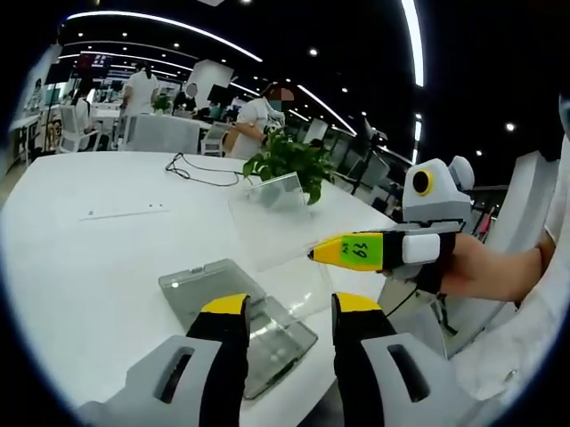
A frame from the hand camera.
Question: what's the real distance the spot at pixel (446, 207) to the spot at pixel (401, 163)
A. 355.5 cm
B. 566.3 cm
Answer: B.

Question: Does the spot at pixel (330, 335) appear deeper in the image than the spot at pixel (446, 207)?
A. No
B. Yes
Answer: B.

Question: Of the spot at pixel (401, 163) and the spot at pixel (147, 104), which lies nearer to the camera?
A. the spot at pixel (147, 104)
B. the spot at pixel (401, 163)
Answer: A.

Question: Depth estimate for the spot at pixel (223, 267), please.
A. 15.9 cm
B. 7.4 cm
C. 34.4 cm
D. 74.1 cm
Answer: C.

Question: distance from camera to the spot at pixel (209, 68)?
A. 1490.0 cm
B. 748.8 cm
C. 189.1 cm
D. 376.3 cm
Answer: D.

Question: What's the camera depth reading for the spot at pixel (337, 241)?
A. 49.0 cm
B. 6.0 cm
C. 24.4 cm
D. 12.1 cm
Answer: D.

